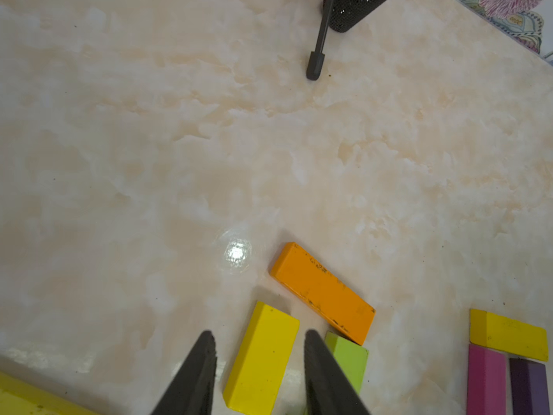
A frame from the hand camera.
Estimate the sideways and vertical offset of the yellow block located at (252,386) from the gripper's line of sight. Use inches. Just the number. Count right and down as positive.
-0.2, 3.3
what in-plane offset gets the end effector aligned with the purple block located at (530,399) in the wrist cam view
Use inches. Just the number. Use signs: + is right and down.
9.9, 7.0
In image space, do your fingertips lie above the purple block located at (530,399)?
Yes
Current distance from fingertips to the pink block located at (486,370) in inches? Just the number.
10.2
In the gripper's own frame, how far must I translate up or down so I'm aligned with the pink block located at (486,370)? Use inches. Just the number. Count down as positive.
5.6
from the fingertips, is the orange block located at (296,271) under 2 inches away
No
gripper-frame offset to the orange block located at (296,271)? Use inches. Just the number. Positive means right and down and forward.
1.0, 1.6, 3.3
